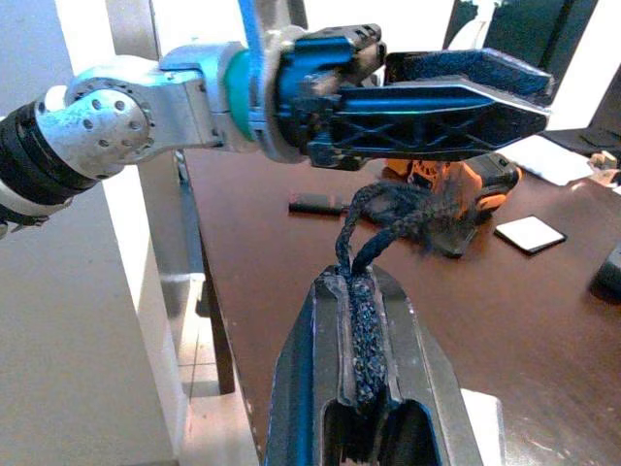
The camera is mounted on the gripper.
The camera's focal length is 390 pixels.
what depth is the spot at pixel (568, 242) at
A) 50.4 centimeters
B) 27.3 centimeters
A
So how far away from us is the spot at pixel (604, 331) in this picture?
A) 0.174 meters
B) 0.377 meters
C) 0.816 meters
B
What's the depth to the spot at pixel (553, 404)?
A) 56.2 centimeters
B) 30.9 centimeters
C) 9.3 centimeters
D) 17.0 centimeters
B
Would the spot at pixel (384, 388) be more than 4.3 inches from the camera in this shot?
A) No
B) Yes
A
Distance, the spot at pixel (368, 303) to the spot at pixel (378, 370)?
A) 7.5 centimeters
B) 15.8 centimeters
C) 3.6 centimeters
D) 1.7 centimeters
D
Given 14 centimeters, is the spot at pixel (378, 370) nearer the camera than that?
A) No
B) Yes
B
